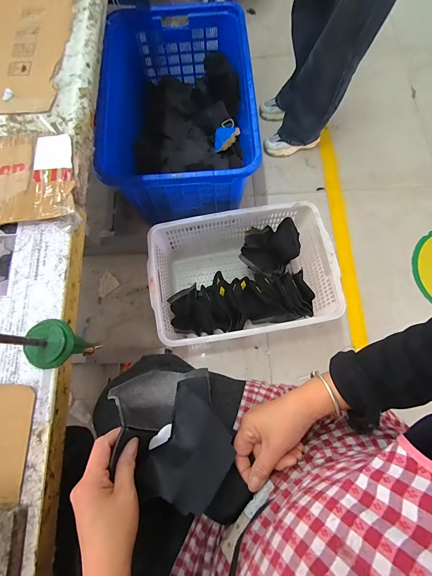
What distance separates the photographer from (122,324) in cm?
116.9

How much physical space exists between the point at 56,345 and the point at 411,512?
0.38 meters

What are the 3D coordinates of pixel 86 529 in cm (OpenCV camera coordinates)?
(-12.8, 24.0, 29.2)

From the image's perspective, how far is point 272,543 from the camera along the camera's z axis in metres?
0.23

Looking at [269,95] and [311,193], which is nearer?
[311,193]

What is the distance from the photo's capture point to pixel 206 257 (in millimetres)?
1198

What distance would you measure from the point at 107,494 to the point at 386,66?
1866 mm

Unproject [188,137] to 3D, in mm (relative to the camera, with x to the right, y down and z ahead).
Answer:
(-114, -627, 1224)

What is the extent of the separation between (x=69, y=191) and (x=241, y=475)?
1.524 feet

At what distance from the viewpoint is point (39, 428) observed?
1.176 ft

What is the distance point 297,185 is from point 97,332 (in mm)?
1041

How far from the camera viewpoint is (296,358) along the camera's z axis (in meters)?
1.09

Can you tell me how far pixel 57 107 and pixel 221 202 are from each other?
634mm

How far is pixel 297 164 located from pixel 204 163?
0.42 metres

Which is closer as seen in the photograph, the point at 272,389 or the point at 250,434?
the point at 250,434

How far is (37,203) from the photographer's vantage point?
433 mm

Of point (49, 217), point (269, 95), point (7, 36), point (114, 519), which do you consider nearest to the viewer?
point (114, 519)

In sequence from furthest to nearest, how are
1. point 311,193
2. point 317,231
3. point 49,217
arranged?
1. point 311,193
2. point 317,231
3. point 49,217

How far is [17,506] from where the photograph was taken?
1.076 ft

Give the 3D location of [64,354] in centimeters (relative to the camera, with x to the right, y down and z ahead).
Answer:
(-19.3, 8.4, 37.4)

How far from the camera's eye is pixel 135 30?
123.4 centimetres

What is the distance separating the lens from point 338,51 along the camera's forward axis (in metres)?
0.93
